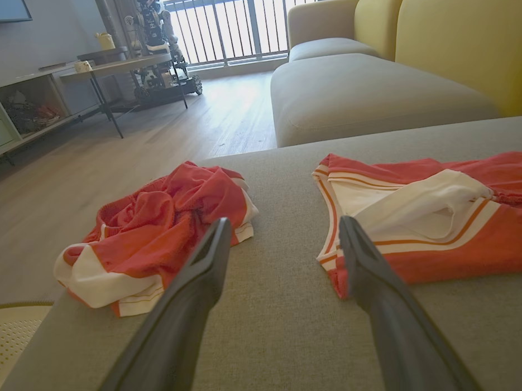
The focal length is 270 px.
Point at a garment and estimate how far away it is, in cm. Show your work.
Position in the image: (116, 270)
Opposite edges: (74, 296), (240, 175)
Size in the image = √((240 − 74)² + (296 − 175)²) = 205 px
True size ≈ 19.1 cm
Distance from the camera = focal length × true size / size in the image = 270 × 19.1 / 205 = 25.2 cm
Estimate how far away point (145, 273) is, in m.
0.235
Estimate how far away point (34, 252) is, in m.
0.958
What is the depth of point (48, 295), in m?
0.779
